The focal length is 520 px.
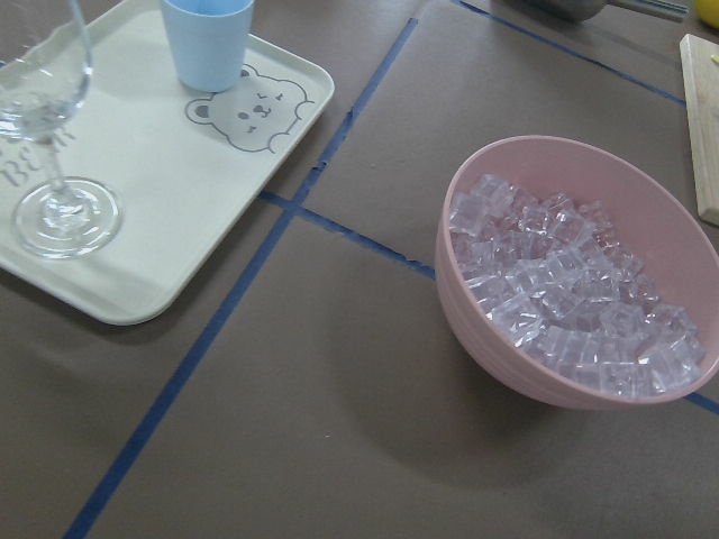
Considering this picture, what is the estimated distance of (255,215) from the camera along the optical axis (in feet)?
1.348

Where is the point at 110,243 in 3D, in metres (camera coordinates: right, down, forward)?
(-0.176, -0.021, 0.370)

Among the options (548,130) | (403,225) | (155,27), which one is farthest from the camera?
(548,130)

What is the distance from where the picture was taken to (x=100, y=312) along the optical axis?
0.339 metres

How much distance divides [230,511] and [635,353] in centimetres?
26.4

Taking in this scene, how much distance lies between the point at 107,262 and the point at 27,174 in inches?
3.79

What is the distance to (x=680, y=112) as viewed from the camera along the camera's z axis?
2.028 ft

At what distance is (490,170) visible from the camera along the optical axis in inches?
15.18

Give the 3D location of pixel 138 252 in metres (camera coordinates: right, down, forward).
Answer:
(-0.157, -0.015, 0.371)

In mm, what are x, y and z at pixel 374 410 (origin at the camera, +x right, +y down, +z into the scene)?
(10, 92, 349)

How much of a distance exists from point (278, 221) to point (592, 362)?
0.807 ft

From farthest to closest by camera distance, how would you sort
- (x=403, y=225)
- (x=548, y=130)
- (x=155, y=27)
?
(x=548, y=130) > (x=155, y=27) > (x=403, y=225)

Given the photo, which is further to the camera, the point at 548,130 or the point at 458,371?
the point at 548,130

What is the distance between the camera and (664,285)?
1.262 feet

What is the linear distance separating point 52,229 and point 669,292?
1.446 ft

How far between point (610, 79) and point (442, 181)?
30.9cm

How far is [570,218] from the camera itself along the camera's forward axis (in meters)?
0.397

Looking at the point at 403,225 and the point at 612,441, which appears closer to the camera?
the point at 612,441

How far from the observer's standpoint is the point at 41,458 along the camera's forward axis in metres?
0.292

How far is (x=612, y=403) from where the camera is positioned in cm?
28.7

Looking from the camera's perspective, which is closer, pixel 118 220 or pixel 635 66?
pixel 118 220

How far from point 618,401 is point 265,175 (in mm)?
297

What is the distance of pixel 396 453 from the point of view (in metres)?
0.337
